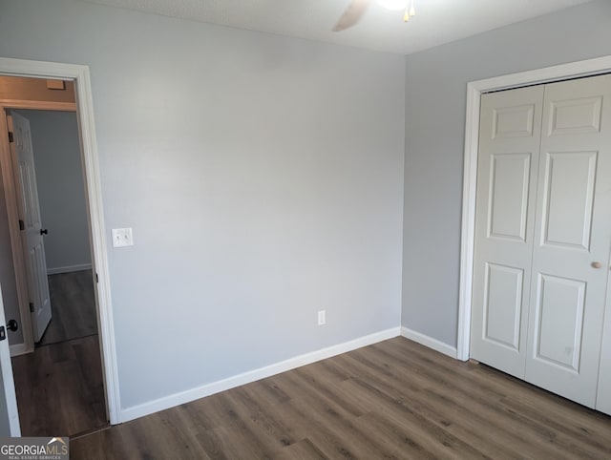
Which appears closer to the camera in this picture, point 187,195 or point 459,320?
point 187,195

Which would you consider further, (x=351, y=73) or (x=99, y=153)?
(x=351, y=73)

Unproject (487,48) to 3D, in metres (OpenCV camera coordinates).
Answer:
(1.33, -1.33, 2.90)

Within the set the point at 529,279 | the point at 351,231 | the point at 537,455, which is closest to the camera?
the point at 537,455

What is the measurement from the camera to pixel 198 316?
277cm

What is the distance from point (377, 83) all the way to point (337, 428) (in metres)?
2.70

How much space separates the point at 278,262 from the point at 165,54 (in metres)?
1.62

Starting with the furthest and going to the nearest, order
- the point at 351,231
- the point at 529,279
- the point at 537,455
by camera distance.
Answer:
the point at 351,231, the point at 529,279, the point at 537,455

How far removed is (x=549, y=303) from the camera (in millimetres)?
2760

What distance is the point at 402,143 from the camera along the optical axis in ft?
11.9

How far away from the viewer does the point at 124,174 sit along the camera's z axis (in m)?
2.42

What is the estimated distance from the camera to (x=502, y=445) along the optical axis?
7.52 feet

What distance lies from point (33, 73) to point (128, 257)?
3.72 feet

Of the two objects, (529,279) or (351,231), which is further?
(351,231)

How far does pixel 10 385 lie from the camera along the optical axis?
57.6 inches

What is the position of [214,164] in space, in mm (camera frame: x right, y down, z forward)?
(-623, -447, 2707)

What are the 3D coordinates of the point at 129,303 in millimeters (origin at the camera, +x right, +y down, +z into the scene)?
(-1119, 464, 2518)

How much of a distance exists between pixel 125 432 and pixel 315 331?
5.07 feet

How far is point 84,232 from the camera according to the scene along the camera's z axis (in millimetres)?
6719

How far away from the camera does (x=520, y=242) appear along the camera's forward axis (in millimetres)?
2896

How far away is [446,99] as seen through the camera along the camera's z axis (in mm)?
3236

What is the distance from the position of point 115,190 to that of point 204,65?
997 mm

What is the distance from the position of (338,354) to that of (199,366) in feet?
4.07
